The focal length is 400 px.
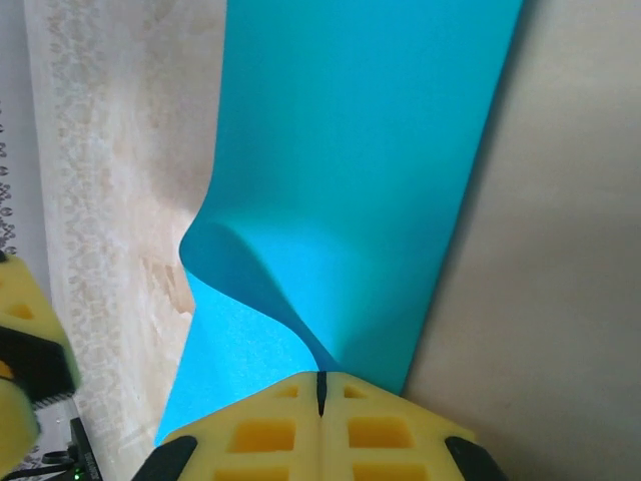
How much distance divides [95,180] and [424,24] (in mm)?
288

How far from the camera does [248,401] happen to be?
76mm

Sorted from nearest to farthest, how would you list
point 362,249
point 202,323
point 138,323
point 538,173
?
point 538,173 < point 362,249 < point 202,323 < point 138,323

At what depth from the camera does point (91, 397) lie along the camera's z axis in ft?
1.337

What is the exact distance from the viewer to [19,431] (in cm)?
6.9

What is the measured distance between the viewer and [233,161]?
0.411 ft

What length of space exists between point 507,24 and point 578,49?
0.012 metres

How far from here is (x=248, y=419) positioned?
0.070 meters

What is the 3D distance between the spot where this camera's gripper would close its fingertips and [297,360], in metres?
0.017

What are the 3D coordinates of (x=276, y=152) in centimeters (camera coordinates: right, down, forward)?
(-1.2, -2.5, 10.7)

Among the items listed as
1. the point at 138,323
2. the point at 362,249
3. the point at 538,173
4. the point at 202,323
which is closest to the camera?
the point at 538,173

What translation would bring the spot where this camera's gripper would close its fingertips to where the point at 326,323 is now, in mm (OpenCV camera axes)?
(1, -16, 5)

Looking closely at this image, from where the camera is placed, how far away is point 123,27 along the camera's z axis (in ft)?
0.672

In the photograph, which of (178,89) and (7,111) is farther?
(7,111)

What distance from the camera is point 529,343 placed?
0.209 ft

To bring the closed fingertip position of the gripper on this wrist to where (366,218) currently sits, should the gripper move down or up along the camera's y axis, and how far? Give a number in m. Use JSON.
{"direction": "up", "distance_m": 0.041}

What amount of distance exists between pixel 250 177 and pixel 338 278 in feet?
0.147

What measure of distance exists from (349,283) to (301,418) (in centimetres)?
3.2

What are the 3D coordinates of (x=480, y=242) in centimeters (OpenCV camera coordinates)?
(2.8, 0.0, 6.8)

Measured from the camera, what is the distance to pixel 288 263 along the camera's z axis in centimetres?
10.7

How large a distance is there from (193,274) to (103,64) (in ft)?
0.576

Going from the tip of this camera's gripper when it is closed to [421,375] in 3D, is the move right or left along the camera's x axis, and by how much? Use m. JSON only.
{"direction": "right", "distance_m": 0.020}

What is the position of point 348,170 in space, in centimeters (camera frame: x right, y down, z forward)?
(0.6, -1.6, 8.7)

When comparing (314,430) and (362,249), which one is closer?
(314,430)

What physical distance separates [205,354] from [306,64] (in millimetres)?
111

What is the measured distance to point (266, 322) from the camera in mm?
118

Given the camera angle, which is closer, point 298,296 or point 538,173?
point 538,173
